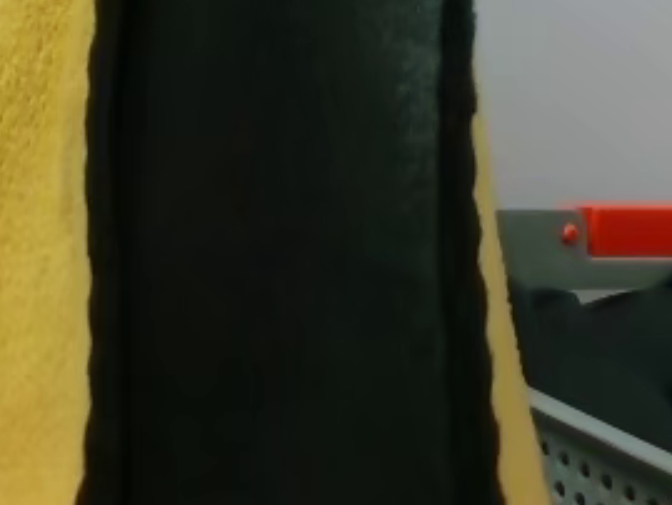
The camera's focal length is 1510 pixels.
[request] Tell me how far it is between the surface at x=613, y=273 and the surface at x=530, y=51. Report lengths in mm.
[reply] That's roughly 135mm.
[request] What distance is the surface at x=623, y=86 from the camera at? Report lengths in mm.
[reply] Roughly 787mm from the viewpoint.
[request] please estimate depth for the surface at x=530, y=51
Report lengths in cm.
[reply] About 76.6cm from the camera.
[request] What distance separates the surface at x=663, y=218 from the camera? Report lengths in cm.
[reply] Approximately 70.3cm.
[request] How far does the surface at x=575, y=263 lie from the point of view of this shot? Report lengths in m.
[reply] Its depth is about 0.681m.
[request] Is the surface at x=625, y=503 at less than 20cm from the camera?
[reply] Nope.
